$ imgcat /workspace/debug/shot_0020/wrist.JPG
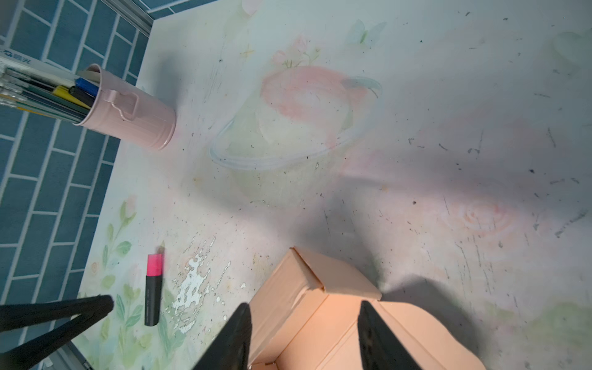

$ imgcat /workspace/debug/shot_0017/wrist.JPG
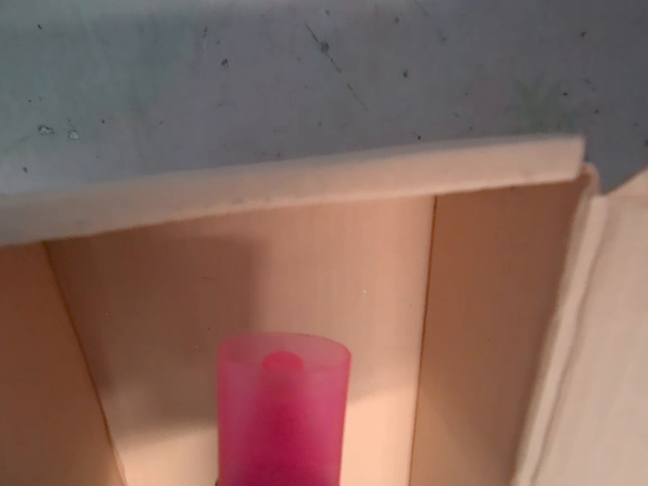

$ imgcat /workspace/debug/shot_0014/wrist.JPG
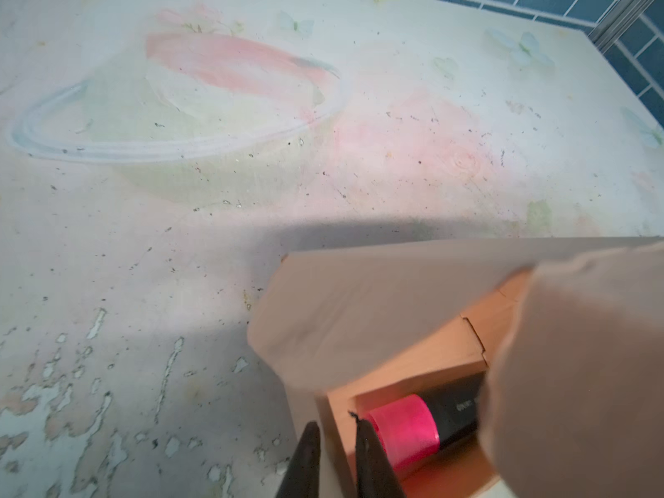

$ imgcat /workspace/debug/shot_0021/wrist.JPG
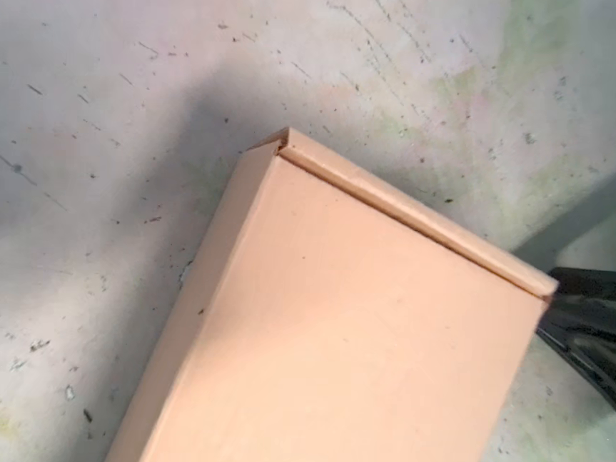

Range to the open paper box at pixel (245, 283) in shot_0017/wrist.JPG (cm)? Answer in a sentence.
Along the camera's viewing axis, the open paper box at pixel (245, 283) in shot_0017/wrist.JPG is 12.5 cm out.
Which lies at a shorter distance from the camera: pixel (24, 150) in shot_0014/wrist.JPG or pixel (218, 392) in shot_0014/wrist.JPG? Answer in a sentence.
The nearer to the camera, of pixel (24, 150) in shot_0014/wrist.JPG and pixel (218, 392) in shot_0014/wrist.JPG, is pixel (218, 392) in shot_0014/wrist.JPG.
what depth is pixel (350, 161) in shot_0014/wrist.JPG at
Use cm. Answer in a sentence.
The distance from the camera to pixel (350, 161) in shot_0014/wrist.JPG is 25.9 cm.
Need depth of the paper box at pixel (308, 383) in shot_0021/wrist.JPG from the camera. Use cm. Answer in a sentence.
The paper box at pixel (308, 383) in shot_0021/wrist.JPG has a depth from the camera of 14.6 cm.
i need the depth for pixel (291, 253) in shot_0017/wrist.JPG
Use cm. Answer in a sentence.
Relative to the camera, pixel (291, 253) in shot_0017/wrist.JPG sits at a depth of 12.6 cm.
